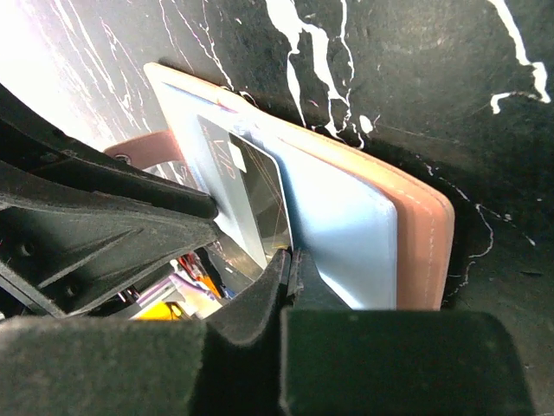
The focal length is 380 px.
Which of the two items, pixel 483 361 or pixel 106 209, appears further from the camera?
pixel 106 209

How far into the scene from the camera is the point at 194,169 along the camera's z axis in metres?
0.201

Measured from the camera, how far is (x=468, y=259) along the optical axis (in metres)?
0.093

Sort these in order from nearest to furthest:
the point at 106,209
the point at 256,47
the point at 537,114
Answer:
1. the point at 537,114
2. the point at 256,47
3. the point at 106,209

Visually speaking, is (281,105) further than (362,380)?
Yes

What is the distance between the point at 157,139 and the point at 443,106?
17.8 cm

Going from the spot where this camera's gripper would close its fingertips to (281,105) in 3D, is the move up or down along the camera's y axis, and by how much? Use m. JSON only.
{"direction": "up", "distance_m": 0.052}

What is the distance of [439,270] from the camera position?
0.091m

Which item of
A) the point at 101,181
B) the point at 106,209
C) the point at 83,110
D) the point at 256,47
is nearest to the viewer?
the point at 256,47

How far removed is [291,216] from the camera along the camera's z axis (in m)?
0.136

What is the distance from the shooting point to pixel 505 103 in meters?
0.064

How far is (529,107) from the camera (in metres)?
0.062

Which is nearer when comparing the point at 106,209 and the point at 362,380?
the point at 362,380

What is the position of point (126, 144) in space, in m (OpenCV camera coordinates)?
(-0.084, -0.036, 0.220)

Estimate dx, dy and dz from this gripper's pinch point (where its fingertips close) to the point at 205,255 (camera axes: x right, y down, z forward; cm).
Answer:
(-7.3, 2.6, 21.7)

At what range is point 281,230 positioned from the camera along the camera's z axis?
15.0 centimetres

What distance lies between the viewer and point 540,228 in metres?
0.072

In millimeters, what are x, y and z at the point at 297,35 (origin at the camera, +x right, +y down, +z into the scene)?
(5, -44, 97)

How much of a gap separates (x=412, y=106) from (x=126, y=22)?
0.503 ft

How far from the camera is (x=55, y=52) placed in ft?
1.125

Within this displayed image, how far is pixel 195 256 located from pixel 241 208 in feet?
0.701

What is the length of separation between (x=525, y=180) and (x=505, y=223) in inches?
0.49

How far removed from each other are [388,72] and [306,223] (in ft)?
0.200

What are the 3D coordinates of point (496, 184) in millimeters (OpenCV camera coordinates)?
(46, -5, 75)

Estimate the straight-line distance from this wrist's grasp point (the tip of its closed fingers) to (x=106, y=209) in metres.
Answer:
0.083

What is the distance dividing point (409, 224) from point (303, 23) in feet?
0.184

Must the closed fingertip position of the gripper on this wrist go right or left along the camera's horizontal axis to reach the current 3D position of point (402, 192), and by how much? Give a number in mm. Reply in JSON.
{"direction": "right", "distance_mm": 23}
